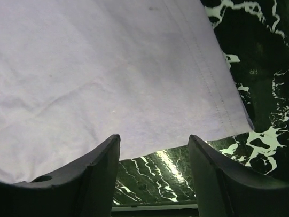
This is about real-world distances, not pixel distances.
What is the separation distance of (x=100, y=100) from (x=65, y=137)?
0.288ft

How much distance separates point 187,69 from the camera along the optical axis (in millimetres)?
156

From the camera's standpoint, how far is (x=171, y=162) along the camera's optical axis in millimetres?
233

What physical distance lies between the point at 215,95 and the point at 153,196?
0.629 feet

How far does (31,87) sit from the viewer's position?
216 millimetres

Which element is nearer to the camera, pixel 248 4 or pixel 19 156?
pixel 248 4

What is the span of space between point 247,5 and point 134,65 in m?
0.087

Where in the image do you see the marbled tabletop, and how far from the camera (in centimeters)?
(266, 89), 14.9 centimeters

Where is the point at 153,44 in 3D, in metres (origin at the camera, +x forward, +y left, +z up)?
(0.151, -0.007, 0.046)

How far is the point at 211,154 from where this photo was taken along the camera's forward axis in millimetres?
103

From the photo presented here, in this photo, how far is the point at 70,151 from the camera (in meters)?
0.272

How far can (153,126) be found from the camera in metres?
0.203

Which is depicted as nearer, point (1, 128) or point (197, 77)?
point (197, 77)

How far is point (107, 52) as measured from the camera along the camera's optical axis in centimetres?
16.6

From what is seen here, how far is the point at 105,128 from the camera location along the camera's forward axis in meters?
0.224

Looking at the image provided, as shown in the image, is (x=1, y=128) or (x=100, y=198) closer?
(x=100, y=198)

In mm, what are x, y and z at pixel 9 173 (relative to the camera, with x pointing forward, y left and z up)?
(372, 234, -114)

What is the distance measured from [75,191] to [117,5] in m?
0.120
